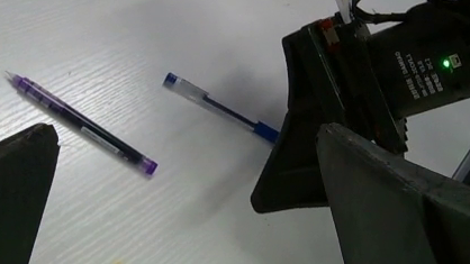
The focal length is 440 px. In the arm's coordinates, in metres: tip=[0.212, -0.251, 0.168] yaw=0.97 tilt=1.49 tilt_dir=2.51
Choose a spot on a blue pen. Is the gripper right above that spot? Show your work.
Blue pen: at (175, 83)
Spot straight below the gripper: (93, 242)
Offset right in the image ≈ 0.048 m
Offset up in the image ≈ 0.126 m
Image right, in the arm's axes = (cos(yaw), sin(yaw)) = (cos(0.97), sin(0.97)) = (0.565, 0.825)
Image up, in the arm's axes = (-sin(yaw), cos(yaw)) = (-0.825, 0.565)
Move = offset right * image right + offset up * image up = 0.048 * (0.565, 0.825) + 0.126 * (-0.825, 0.565) = (-0.077, 0.111) m
Target = tip + move = (0.212, -0.251) + (-0.077, 0.111) = (0.135, -0.140) m
Distance to move = sqrt((-0.077)^2 + 0.111^2) = 0.135 m
Lined up (within 0.02 m)? 0.135 >= 0.02, so no
